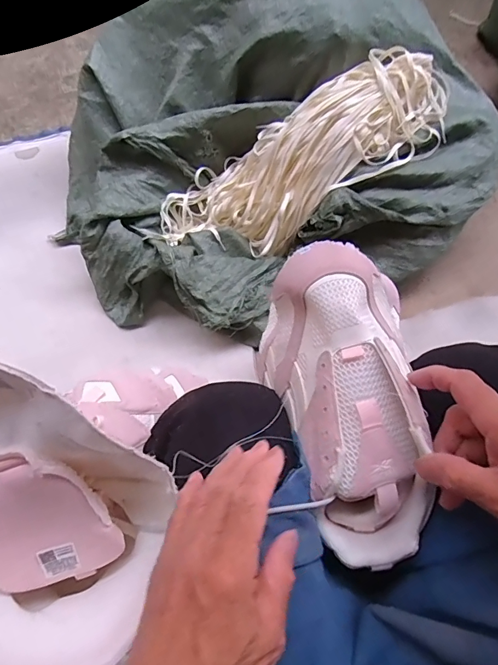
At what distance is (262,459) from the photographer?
10.50 inches

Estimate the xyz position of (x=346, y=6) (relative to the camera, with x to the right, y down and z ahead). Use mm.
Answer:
(158, -528, 696)

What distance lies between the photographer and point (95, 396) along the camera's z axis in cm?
44.6

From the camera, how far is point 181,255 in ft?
2.33

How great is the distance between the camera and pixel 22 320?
32.16 inches

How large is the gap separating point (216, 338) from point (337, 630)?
54.4 cm

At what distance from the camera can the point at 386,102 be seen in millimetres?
698

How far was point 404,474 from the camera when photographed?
0.31 metres

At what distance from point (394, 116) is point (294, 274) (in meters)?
0.52

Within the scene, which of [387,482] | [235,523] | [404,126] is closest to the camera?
[235,523]

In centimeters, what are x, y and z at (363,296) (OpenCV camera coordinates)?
(8.9, -2.8, 33.2)

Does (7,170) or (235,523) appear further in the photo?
(7,170)

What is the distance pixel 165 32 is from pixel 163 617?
892mm

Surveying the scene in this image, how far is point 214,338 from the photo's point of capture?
31.27 inches

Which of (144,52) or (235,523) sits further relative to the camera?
(144,52)

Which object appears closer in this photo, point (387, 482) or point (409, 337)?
point (387, 482)

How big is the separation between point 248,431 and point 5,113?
112.0 centimetres

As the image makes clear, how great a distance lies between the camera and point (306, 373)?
0.34m

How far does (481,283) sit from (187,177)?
0.64 metres

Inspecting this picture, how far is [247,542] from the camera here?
228 mm

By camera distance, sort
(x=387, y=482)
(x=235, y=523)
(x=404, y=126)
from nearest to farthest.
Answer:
(x=235, y=523)
(x=387, y=482)
(x=404, y=126)

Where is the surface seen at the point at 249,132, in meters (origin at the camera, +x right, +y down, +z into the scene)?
(0.001, -0.365, 0.784)

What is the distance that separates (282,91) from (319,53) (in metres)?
0.08
